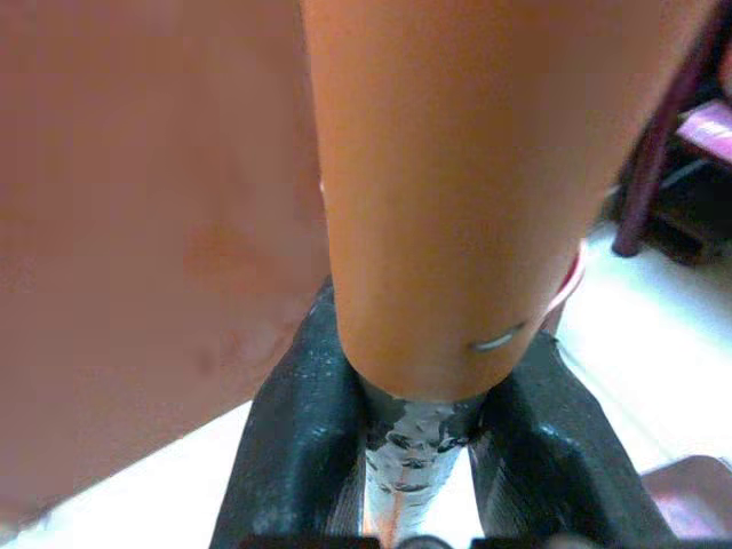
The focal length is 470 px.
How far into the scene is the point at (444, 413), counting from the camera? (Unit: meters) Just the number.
0.066
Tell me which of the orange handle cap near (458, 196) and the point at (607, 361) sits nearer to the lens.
orange handle cap near (458, 196)
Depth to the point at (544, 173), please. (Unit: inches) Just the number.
1.7
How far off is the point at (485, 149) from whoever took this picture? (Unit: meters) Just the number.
0.042
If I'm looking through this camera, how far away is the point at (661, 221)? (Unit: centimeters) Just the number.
93.2
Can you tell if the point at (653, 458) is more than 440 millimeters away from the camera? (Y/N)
Y.
